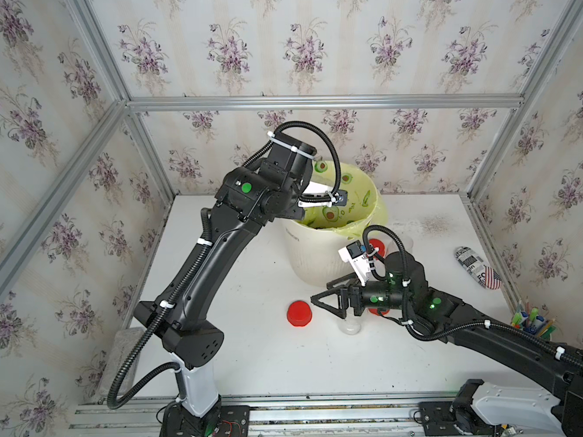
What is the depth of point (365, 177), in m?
0.872
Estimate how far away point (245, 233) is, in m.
0.448
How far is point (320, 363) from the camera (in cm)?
84.6
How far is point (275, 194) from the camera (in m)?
0.462
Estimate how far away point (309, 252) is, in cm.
85.1
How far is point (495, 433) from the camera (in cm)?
71.3
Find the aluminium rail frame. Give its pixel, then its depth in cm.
(350, 428), 74.1 cm
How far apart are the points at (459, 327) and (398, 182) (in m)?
0.795
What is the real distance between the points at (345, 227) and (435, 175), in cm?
64.9
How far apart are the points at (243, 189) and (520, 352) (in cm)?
47.3
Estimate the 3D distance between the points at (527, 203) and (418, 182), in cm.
37.1
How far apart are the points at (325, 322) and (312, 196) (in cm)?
46.1
